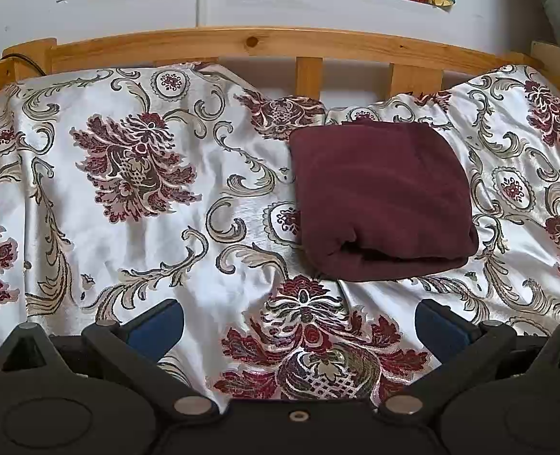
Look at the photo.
1. Which of point (x=80, y=355) and point (x=472, y=100) is the camera farther from?
1) point (x=80, y=355)
2) point (x=472, y=100)
2) point (x=472, y=100)
2. Where along the depth axis is point (x=555, y=19), counting from the camera?
1) 47.7 centimeters
2) 71.6 centimeters
3) 107.5 centimeters
4) 31.7 centimeters
1) 47.7 centimeters
3. Please report how much more distance separates the camera from point (x=419, y=38) than from point (x=288, y=213).
1) 25.3 centimeters
2) 49.0 centimeters
1) 25.3 centimeters
